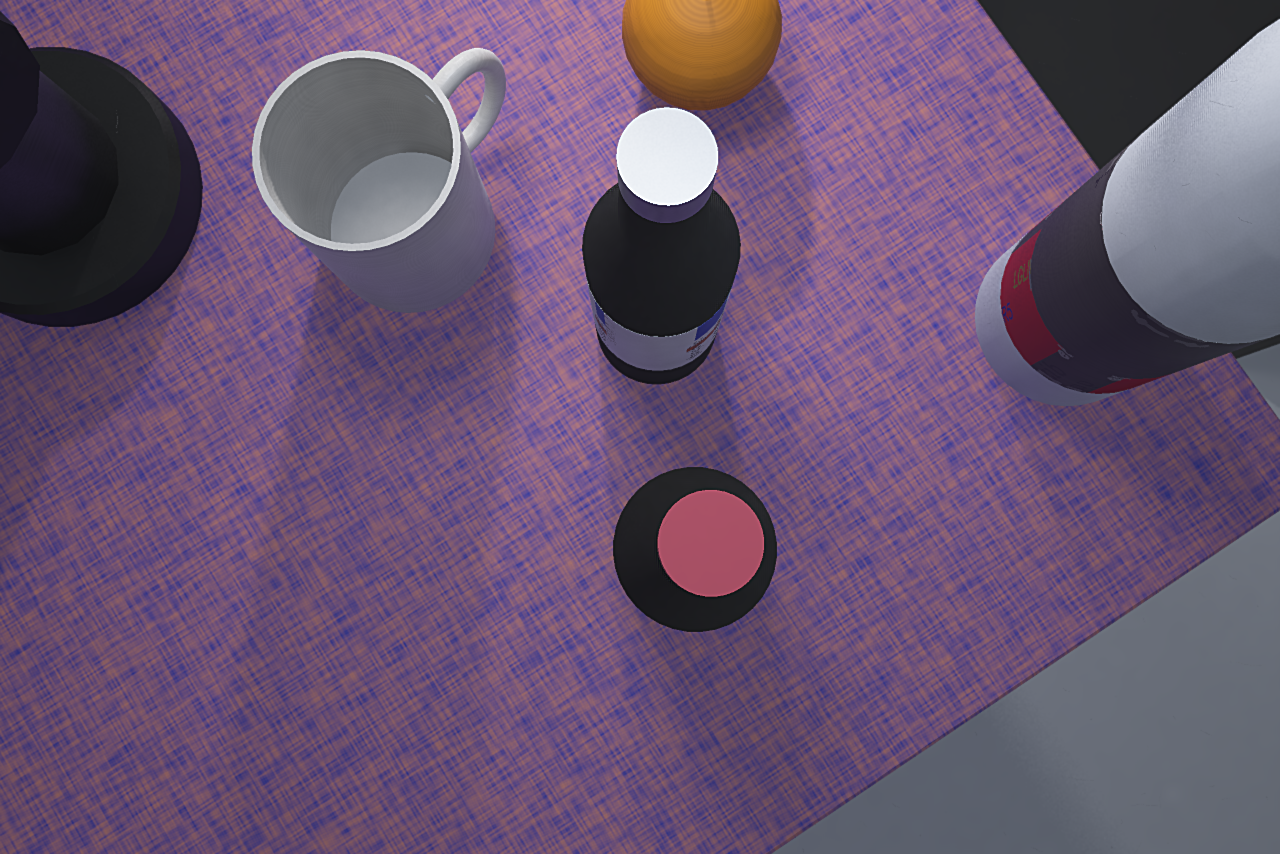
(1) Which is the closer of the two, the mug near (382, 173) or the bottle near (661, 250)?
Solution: The bottle.
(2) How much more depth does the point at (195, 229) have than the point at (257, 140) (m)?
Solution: 0.103 m.
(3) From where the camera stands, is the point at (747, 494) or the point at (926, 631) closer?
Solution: The point at (747, 494).
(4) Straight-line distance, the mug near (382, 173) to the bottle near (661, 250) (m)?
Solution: 0.246 m.
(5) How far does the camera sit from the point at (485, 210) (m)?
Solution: 0.529 m.
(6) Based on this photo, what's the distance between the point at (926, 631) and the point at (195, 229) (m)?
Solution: 0.412 m.
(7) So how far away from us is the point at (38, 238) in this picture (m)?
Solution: 0.509 m.
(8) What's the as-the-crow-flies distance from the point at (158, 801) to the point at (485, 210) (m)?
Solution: 0.320 m.
